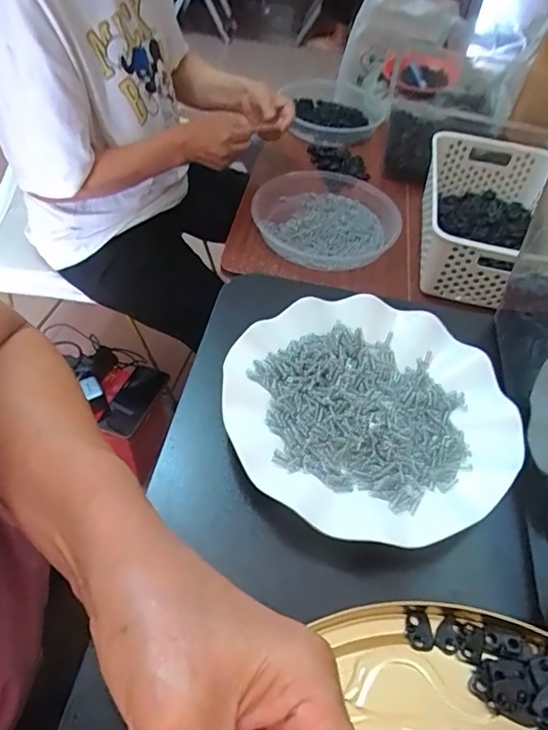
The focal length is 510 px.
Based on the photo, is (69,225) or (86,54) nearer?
(86,54)

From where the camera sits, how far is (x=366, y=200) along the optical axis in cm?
88.5

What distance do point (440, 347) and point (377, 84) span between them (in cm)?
129.4

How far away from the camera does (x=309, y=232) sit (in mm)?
821

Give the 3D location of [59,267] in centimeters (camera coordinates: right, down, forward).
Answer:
(-40.4, -18.5, 95.5)

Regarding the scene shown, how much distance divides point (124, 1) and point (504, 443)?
33.90 inches

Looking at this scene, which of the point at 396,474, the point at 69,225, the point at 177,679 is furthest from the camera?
the point at 69,225

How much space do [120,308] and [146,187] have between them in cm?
22.4

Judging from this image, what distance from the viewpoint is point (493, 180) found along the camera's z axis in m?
0.917

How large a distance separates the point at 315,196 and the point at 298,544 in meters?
0.739

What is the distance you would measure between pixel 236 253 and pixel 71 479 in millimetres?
570

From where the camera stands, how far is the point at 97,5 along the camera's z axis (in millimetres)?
735

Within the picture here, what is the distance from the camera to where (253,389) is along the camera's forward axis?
33.2 cm

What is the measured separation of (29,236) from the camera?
37.73 inches

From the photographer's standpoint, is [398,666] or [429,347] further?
[429,347]

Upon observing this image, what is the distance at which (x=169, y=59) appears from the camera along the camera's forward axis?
2.972 feet

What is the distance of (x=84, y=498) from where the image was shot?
0.217 m

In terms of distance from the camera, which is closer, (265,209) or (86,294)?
(265,209)

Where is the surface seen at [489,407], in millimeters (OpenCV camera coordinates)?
(142, 28, 335)

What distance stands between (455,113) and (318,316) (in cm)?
76.3

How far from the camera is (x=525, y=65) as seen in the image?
122.9 cm

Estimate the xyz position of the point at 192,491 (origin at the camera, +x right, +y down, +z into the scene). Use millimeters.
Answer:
(-50, 77, 310)

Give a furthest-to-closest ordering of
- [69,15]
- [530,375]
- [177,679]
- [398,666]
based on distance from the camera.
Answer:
1. [69,15]
2. [530,375]
3. [398,666]
4. [177,679]
